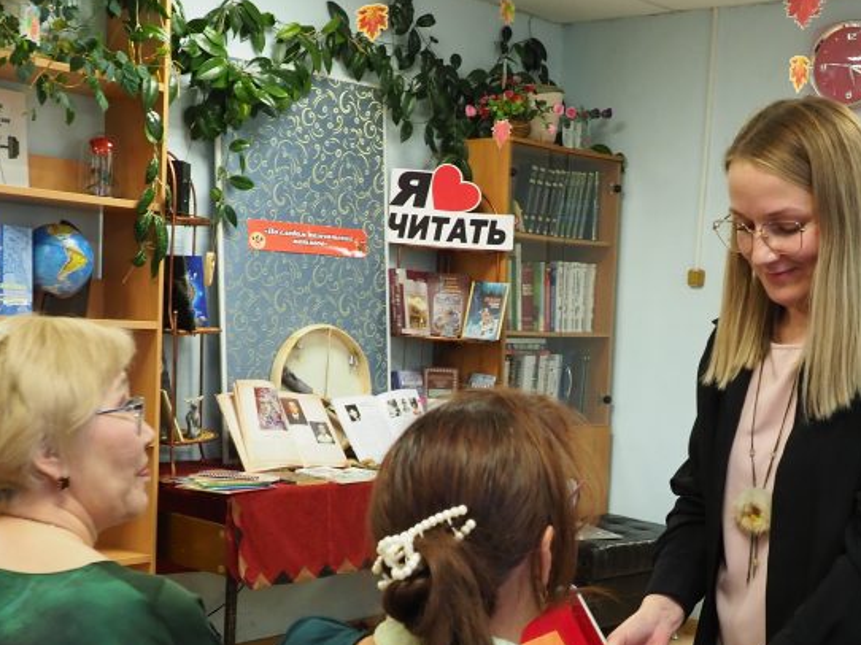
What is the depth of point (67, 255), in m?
3.844
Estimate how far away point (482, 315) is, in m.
5.195
